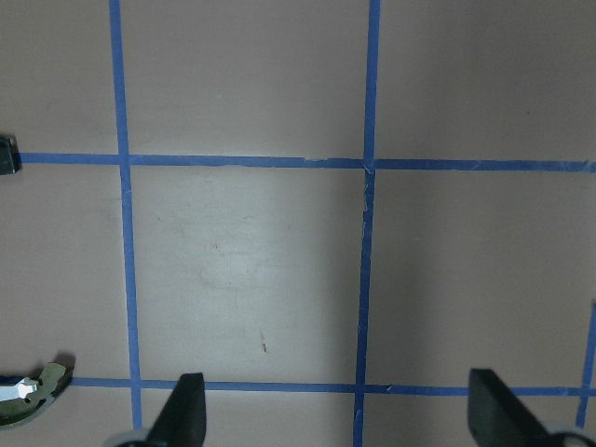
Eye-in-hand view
- estimated 3D distance, the surface at [320, 226] to the surface at [503, 127]: 8 inches
- the surface at [49, 301]–the surface at [451, 85] distance: 18 inches
- the surface at [451, 85] observed depth: 16 inches
- depth reading for the surface at [5, 423]: 17 inches
- the surface at [503, 127] depth: 16 inches
